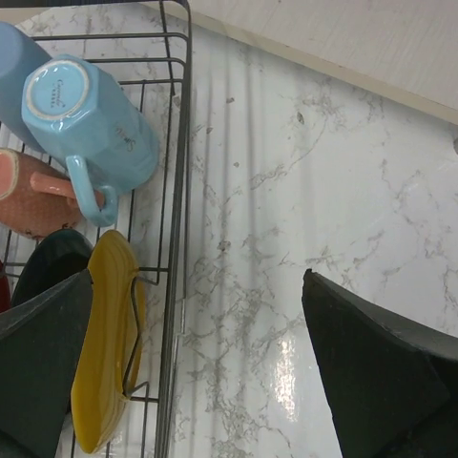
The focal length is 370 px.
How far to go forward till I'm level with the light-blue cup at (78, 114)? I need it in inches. 5.5 in along the approach axis.
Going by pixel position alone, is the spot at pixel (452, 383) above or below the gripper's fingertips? The spot at pixel (452, 383) appears below the gripper's fingertips in the photo.
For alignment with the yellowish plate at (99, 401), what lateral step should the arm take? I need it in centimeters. 5.6 cm to the left, more or less.
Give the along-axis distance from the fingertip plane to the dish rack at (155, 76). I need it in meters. Estimated 0.308 m.
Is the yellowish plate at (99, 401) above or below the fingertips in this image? In the image, the yellowish plate at (99, 401) is below the fingertips.
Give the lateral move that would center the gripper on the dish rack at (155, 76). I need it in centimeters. About 4.5 cm to the left.
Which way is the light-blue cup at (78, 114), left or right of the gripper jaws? My answer: left.
